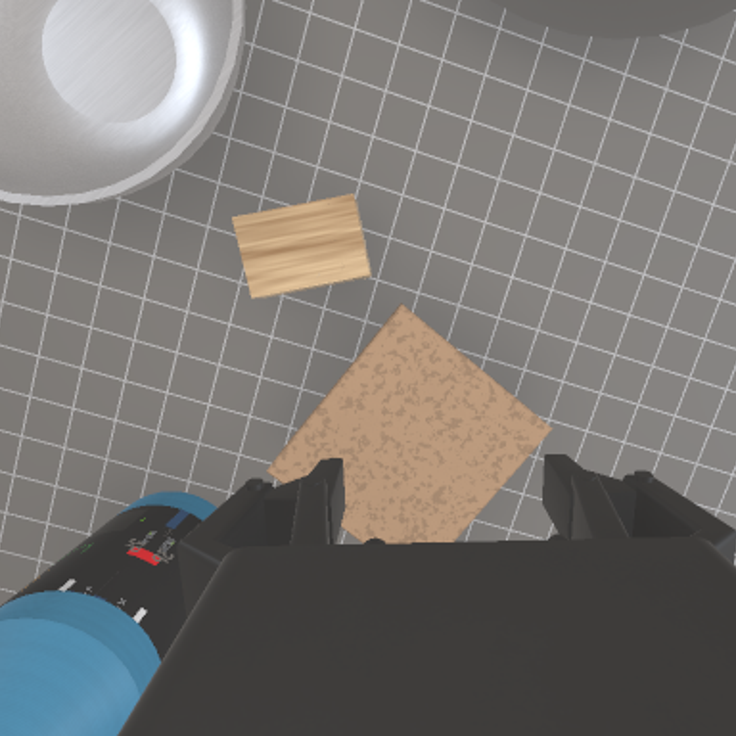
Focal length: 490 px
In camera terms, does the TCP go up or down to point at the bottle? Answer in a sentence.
Shift down.
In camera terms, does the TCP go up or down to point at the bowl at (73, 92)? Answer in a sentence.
Shift up.
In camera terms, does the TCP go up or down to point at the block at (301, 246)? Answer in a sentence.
Shift up.
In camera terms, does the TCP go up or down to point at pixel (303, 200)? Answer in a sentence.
Shift up.
